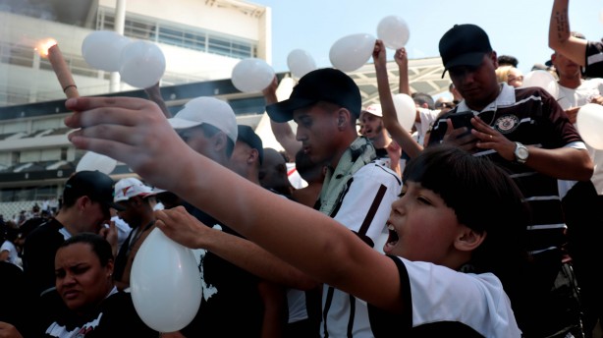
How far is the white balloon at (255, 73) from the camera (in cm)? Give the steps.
Opposite edges: (231, 75), (274, 75)
True size ≈ 32.4 cm
Size in the image = 274 - 231 = 43 px
Focal length ≈ 470 px
Distance from the camera = focal length × true size / size in the image = 470 × 32.4 / 43 = 354.1 cm
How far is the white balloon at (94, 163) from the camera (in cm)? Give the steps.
Opposite edges: (78, 161), (117, 164)
True size ≈ 31.2 cm
Size in the image = √((117 - 78)² + (164 - 161)²) = 39 px
Distance from the camera = focal length × true size / size in the image = 470 × 31.2 / 39 = 376.0 cm
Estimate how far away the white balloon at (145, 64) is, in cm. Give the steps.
Opposite edges: (142, 40), (142, 89)
True size ≈ 28.4 cm
Size in the image = 89 - 40 = 49 px
Distance from the camera = focal length × true size / size in the image = 470 × 28.4 / 49 = 272.4 cm
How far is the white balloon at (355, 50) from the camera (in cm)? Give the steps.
Opposite edges: (328, 53), (372, 53)
True size ≈ 30.7 cm
Size in the image = 372 - 328 = 44 px
Distance from the camera = focal length × true size / size in the image = 470 × 30.7 / 44 = 327.9 cm
